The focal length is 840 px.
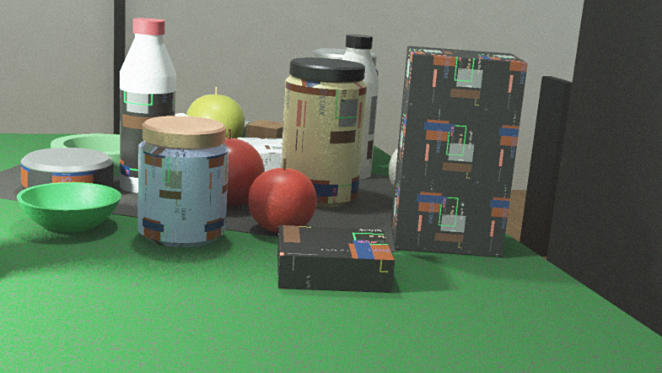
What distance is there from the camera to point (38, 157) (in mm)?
806

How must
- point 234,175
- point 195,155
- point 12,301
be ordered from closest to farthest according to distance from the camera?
1. point 12,301
2. point 195,155
3. point 234,175

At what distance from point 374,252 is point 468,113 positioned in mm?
148

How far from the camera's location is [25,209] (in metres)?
0.697

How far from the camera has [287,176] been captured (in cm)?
73.0

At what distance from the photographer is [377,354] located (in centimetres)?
53.3

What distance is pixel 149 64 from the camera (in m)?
0.810

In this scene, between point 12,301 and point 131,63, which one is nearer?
point 12,301

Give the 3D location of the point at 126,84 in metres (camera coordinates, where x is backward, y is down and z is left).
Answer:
(-0.816, -0.098, 0.198)

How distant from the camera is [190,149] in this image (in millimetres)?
674

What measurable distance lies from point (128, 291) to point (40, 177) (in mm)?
233

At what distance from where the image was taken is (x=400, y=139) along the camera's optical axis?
75.2 cm

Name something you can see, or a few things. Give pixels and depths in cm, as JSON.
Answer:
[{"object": "jar", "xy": [182, 181], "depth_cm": 67.4}, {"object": "box", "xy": [456, 150], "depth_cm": 70.3}, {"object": "bowl", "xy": [69, 200], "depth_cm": 75.7}, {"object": "can", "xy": [66, 167], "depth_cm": 78.1}]

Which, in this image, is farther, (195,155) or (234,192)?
(234,192)

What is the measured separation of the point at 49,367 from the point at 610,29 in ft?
3.119

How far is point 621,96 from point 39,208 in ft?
2.663

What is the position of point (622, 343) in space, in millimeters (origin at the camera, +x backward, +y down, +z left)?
(-574, 107, -199)

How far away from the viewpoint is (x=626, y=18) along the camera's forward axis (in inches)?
45.45
